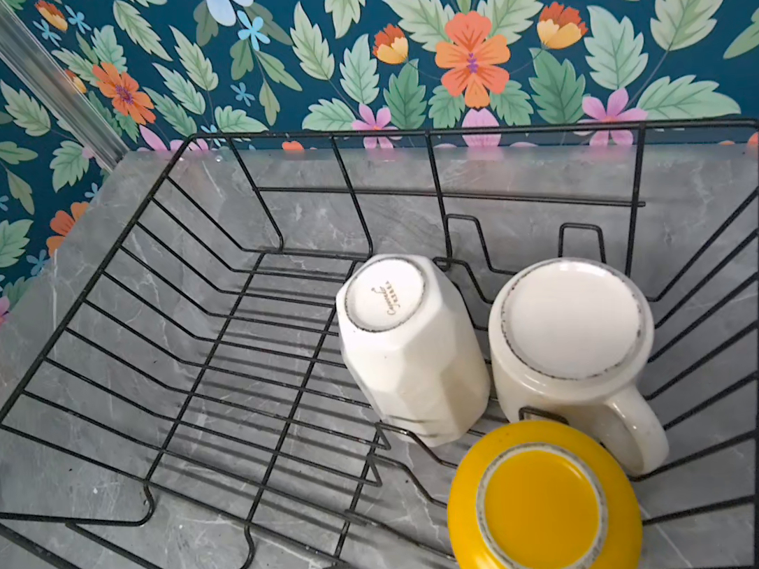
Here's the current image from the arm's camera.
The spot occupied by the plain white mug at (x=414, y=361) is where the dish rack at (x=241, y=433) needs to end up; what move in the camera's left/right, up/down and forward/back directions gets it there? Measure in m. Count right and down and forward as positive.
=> 0.140, -0.065, -0.164
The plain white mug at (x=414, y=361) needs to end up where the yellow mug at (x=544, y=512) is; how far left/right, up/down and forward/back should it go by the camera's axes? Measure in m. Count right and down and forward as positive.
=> 0.050, 0.056, -0.052
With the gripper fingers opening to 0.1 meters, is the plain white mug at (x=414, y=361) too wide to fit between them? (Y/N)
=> N
